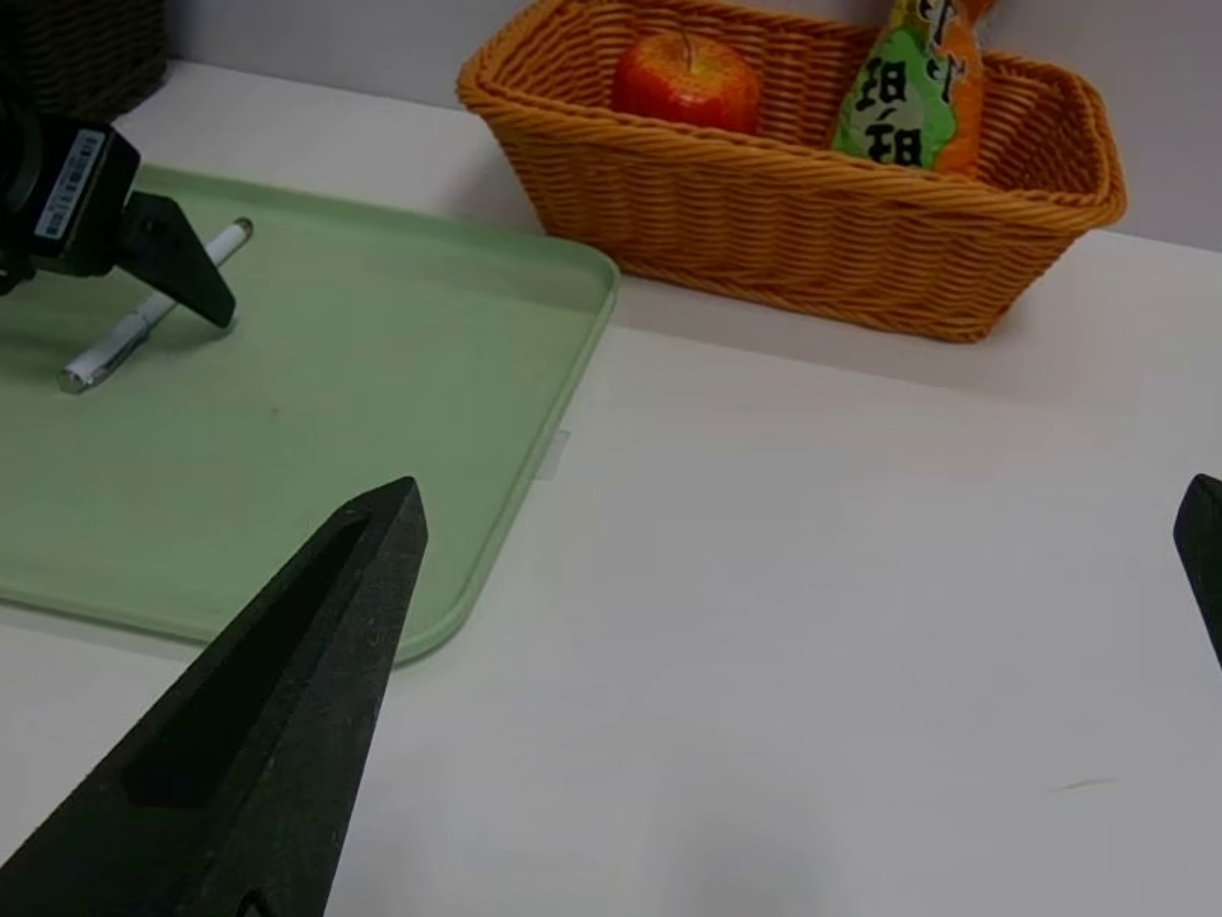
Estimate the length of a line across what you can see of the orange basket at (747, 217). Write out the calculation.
Actual size ≈ 27.2 cm
Opposite edges: (459, 93), (1105, 225)
Size in the image = sqrt((1105 - 459)^2 + (225 - 93)^2) = 659 px
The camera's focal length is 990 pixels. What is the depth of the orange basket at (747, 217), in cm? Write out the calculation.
Depth = focal length * actual size / size in the image = 990 * 27.2 / 659 = 40.9 cm
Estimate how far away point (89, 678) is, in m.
0.281
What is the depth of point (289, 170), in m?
0.530
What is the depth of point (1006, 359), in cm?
47.5
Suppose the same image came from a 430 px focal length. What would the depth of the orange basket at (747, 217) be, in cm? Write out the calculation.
Depth = focal length * actual size / size in the image = 430 * 27.2 / 659 = 17.7 cm
